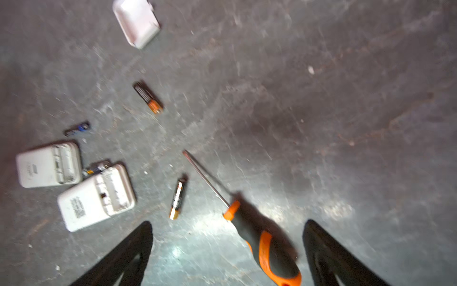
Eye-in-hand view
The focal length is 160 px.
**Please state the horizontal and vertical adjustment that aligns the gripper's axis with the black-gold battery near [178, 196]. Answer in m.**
left by 0.049 and down by 0.041

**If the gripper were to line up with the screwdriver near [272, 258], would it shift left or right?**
right

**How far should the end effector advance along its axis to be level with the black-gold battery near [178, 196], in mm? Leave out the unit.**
67

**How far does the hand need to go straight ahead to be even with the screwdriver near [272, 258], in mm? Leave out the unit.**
16

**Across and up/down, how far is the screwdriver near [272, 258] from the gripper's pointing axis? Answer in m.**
right by 0.040 and down by 0.056

